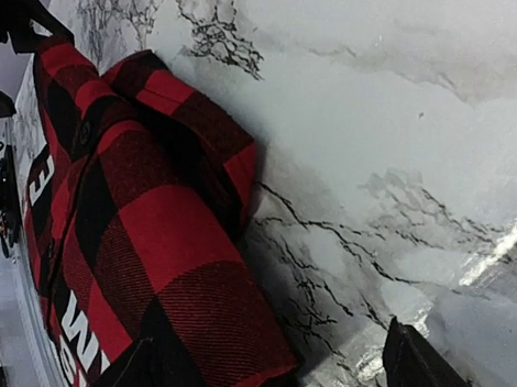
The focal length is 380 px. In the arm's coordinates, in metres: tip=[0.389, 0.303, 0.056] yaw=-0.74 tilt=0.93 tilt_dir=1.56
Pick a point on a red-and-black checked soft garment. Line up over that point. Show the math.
Red-and-black checked soft garment: at (143, 172)
Spot straight below the gripper: (347, 326)
Offset right in the image ≈ -0.065 m
Offset up in the image ≈ 0.060 m
Image right, in the arm's axes = (cos(yaw), sin(yaw)) = (cos(-0.74), sin(-0.74)) = (0.738, -0.674)
Image up, in the arm's axes = (-sin(yaw), cos(yaw)) = (0.674, 0.738)
Move = offset right × image right + offset up × image up = -0.065 × (0.738, -0.674) + 0.060 × (0.674, 0.738) = (-0.008, 0.088) m
Goal = tip + move = (0.389, 0.303) + (-0.008, 0.088) = (0.381, 0.391) m
Distance to move = √((-0.008)² + 0.088²) = 0.088 m
Lined up before the move (within 0.02 m)? 0.088 ≥ 0.02, so no
